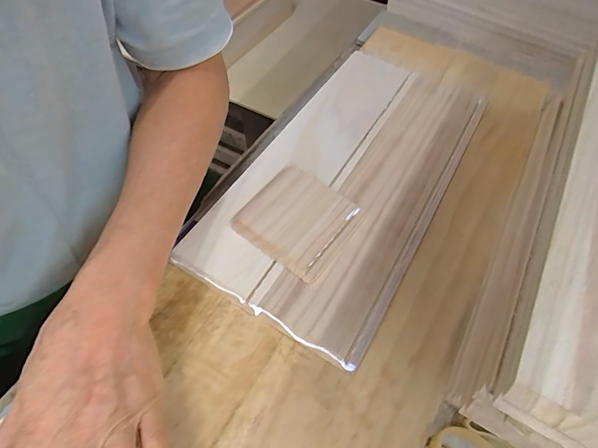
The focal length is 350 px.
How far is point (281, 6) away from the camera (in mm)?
1018

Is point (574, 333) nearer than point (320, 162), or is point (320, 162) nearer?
point (574, 333)

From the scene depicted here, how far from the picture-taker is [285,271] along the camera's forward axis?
1.039 feet

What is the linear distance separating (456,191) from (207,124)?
0.273 meters

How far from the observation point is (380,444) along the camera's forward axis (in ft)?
0.845

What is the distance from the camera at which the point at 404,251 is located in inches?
12.89

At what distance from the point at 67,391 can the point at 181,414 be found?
0.088m

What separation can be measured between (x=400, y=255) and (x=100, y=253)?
0.242m

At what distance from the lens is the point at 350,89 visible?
1.484 ft

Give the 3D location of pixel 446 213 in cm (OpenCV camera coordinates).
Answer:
(15.9, -1.1, 38.1)

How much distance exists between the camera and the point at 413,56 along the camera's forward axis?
51.0 centimetres

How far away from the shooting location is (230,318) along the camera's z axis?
302 mm

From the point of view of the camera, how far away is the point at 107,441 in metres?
0.208

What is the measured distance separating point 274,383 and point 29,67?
26.1 cm

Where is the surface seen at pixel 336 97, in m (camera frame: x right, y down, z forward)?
(0.046, -0.157, 0.438)

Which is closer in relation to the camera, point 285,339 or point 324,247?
point 285,339

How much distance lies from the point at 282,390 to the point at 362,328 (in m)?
0.081

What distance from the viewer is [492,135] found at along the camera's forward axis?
1.406 feet

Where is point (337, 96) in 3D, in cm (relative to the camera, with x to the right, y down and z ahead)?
(4.7, -15.9, 44.0)

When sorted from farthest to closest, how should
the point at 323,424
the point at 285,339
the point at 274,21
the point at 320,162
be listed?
the point at 274,21
the point at 320,162
the point at 285,339
the point at 323,424

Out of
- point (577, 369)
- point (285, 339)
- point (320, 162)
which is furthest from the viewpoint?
point (320, 162)

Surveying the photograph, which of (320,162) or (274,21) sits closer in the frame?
(320,162)
